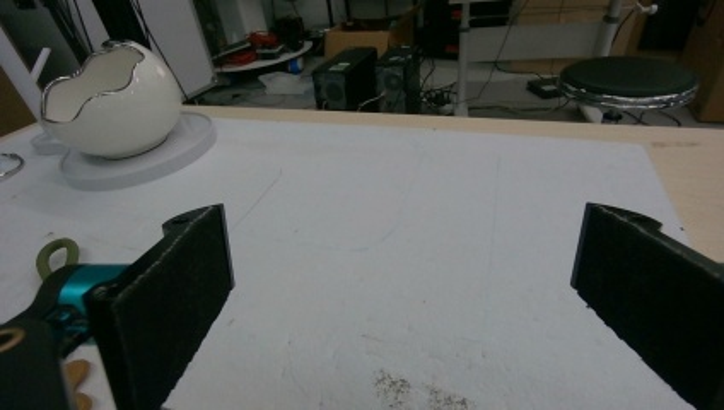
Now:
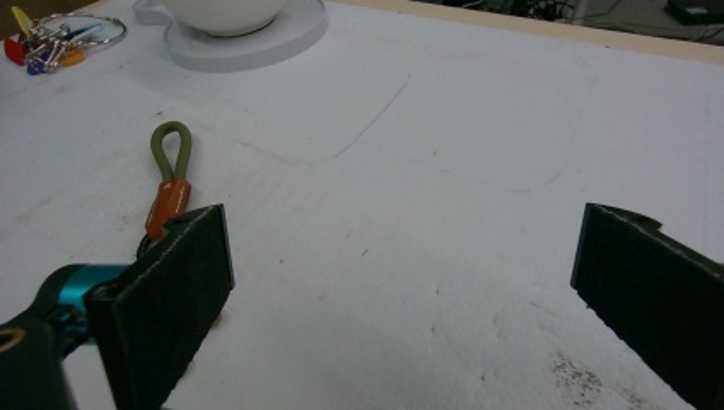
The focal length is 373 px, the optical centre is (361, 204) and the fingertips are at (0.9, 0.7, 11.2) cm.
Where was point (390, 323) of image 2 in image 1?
[248, 377]
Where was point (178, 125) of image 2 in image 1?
[66, 241]
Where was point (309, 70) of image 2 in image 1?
[198, 177]
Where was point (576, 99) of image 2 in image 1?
[409, 172]
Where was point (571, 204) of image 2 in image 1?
[399, 253]
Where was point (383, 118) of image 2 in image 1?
[256, 209]
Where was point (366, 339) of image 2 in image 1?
[226, 394]
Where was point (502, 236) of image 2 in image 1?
[345, 287]
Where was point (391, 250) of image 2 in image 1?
[254, 315]
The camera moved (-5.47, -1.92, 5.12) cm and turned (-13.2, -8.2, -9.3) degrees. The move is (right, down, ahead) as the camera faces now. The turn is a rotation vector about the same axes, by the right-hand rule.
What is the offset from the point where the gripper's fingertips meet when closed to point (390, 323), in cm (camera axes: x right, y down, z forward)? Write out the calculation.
Match in image 1: (248, 377)
Lens distortion: small
Without the rotation = (248, 377) rotated by (13.2, 8.2, 9.3) degrees = (293, 263)
Disparity in x = 293 − 390 = -97 px
Pixels from centre = 293 − 361 = -68 px
Depth = (focal length × move right − pixels from centre × move ahead) ÷ disparity = (373 × (-5.47) − (-68) × 5.12) ÷ (-97) = (-2040.31 − (-348.16)) ÷ (-97) = -1692.15 ÷ (-97) = 17.4 cm
Right of the camera = (x − centre x) × depth ÷ focal length = (390 − 361) × 17.4 ÷ 373 = 1.4 cm
Down from the camera = (y − centre y) × depth ÷ focal length = (323 − 204) × 17.4 ÷ 373 = 5.6 cm
From the fingertips = (right, down, depth) − fingertips = (1.4, 5.6, 17.4) − (0.9, 0.7, 11.2) = (0.5, 4.9, 6.2) cm
Would closing now pinch that exact spot? no
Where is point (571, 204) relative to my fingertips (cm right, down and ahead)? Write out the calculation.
Match in image 1: (399, 253)
Lens distortion: small
Without the rotation = (399, 253) rotated by (13.2, 8.2, 9.3) degrees = (452, 177)
Disparity in x = 452 − 571 = -119 px
Pixels from centre = 452 − 361 = 91 px
Depth = (focal length × move right − pixels from centre × move ahead) ÷ disparity = (373 × (-5.47) − 91 × 5.12) ÷ (-119) = (-2040.31 − 465.92) ÷ (-119) = -2506.23 ÷ (-119) = 21.1 cm
Right of the camera = (x − centre x) × depth ÷ focal length = (571 − 361) × 21.1 ÷ 373 = 11.9 cm
Down from the camera = (y − centre y) × depth ÷ focal length = (204 − 204) × 21.1 ÷ 373 = 0.0 cm
From the fingertips = (right, down, depth) − fingertips = (11.9, 0.0, 21.1) − (0.9, 0.7, 11.2) = (11.0, -0.7, 9.9) cm
Would closing now pinch that exact spot? no
